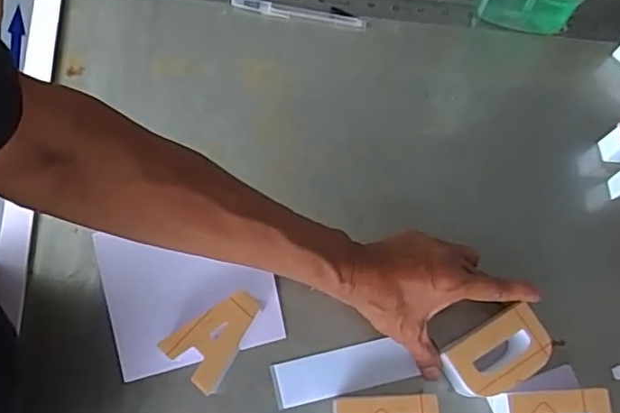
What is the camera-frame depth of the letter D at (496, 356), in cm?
50.4
